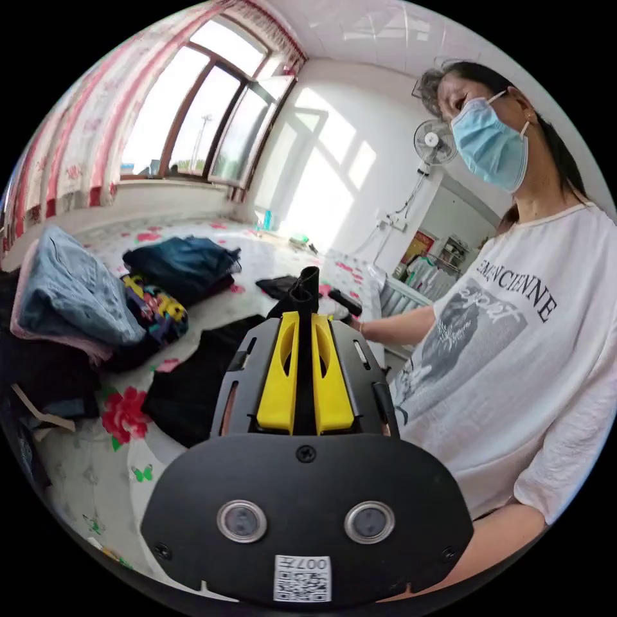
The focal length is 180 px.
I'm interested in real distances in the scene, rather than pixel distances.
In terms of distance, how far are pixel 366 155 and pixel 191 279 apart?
201.6 centimetres

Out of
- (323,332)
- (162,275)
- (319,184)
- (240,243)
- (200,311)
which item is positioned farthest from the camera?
(319,184)

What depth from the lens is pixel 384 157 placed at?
135.9cm

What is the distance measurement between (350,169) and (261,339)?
2137mm

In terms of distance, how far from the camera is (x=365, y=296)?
4.226 ft

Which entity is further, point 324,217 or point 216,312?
point 324,217

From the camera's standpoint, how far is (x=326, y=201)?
5.806ft

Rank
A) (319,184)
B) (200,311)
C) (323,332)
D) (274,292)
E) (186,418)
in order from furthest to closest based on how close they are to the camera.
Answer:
1. (319,184)
2. (274,292)
3. (200,311)
4. (186,418)
5. (323,332)

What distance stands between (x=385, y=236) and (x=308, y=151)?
1.30 meters

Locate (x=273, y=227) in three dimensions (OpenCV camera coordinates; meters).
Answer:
(-0.453, -1.037, 2.012)

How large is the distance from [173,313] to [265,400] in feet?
1.63

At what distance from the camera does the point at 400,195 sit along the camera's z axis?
1515 millimetres

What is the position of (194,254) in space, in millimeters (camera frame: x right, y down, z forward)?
(-406, -206, 534)

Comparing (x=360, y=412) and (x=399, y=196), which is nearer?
(x=360, y=412)

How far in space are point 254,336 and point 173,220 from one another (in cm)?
205.1

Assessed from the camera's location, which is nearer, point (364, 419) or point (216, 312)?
point (364, 419)

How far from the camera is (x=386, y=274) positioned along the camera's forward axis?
75.91 inches

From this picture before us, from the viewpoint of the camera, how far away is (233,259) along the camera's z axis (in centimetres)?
66.0

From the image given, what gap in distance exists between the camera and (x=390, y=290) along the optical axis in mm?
1908

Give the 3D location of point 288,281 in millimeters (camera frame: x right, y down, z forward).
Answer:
(-125, -173, 973)

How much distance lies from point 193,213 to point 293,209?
1138mm

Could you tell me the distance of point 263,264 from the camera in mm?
1147

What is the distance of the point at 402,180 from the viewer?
56.21 inches
